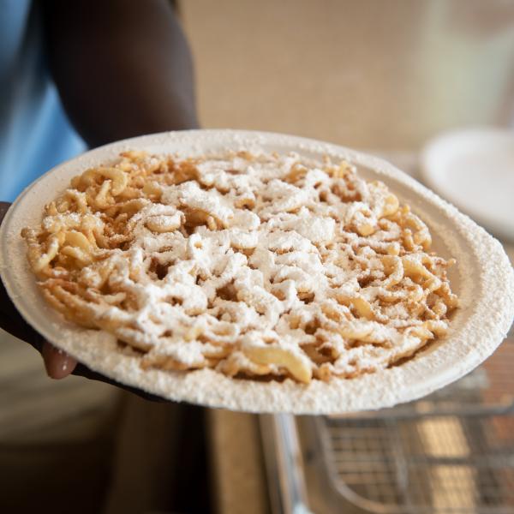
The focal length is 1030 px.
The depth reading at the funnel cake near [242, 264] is 45.1 centimeters.
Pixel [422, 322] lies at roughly 43.5 centimeters from the camera.
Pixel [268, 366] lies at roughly 40.1 centimeters from the camera.
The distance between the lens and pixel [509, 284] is 45.4 centimeters.
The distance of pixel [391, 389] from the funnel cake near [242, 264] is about 9.2 centimeters.
